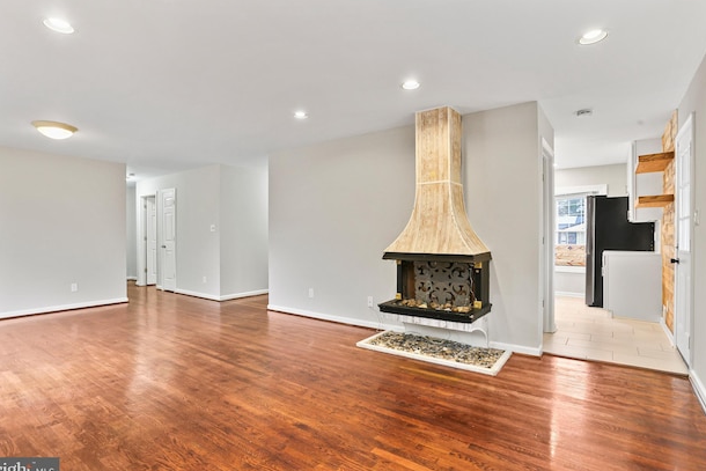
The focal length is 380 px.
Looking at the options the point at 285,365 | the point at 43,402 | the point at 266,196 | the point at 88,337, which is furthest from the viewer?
the point at 266,196

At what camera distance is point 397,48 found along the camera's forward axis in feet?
8.40

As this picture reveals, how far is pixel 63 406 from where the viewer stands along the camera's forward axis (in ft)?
8.32

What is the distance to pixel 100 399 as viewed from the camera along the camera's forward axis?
8.69 ft

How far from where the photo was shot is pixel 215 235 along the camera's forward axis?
6634 millimetres

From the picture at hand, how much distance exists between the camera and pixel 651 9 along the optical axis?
2.13m

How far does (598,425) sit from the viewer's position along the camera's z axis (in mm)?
2304

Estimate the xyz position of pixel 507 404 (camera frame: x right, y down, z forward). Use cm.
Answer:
(106, 115, 258)

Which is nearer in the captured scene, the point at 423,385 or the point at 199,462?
the point at 199,462

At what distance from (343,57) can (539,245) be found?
8.09 ft

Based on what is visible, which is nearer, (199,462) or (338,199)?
(199,462)

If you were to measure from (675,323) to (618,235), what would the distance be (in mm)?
2371

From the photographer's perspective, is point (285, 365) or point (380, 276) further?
point (380, 276)

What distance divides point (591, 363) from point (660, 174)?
2963 millimetres

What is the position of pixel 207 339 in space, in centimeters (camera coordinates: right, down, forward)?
(-162, 116, 417)

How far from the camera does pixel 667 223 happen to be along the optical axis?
4454mm

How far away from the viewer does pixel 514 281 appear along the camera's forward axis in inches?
145

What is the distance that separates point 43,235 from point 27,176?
2.90 ft

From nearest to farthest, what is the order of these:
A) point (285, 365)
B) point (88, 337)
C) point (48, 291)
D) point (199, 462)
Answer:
point (199, 462) < point (285, 365) < point (88, 337) < point (48, 291)

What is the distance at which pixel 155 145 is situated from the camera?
5.22 meters

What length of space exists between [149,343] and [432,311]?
9.87ft

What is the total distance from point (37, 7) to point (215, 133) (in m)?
2.59

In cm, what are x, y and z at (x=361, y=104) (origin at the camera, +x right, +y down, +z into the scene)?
(8, -127, 365)
